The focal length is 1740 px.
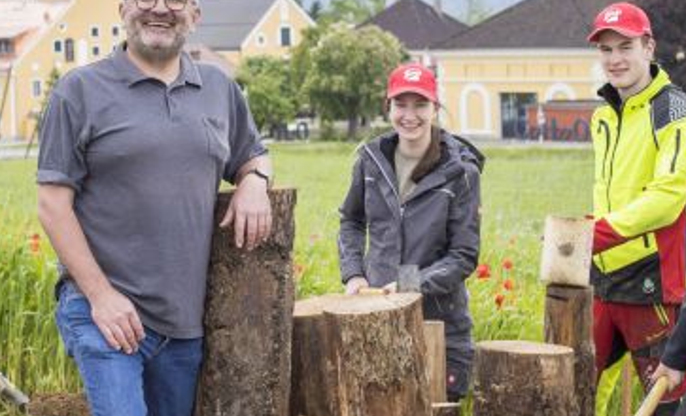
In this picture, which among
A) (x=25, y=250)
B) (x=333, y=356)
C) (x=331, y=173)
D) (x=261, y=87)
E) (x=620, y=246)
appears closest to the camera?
(x=333, y=356)

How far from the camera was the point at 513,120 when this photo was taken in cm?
6977

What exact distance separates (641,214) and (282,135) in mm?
65294

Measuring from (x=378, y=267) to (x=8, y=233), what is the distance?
4.56m

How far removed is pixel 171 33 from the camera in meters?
4.90

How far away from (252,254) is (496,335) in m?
2.63

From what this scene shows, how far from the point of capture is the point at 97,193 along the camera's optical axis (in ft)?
16.0

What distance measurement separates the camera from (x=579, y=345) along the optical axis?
5539mm

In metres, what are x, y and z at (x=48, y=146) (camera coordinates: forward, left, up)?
(4.81, 0.82, 0.17)

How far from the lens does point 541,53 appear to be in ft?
227

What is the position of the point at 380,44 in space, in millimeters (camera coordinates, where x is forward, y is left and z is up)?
(64527, -1395, 6044)

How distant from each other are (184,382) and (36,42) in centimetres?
7474

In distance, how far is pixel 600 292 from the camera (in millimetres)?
5884

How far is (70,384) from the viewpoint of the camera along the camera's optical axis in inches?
320

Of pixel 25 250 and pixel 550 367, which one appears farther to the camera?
pixel 25 250

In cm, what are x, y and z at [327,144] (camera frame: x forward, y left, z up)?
(5749, 50, 209)

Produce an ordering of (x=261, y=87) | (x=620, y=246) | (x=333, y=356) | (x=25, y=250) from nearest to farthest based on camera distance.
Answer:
(x=333, y=356)
(x=620, y=246)
(x=25, y=250)
(x=261, y=87)

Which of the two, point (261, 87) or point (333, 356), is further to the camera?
point (261, 87)

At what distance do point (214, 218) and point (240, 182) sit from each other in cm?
14

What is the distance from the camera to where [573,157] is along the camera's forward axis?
4520 centimetres

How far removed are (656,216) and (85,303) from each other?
6.25ft

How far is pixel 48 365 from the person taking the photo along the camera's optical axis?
27.1ft
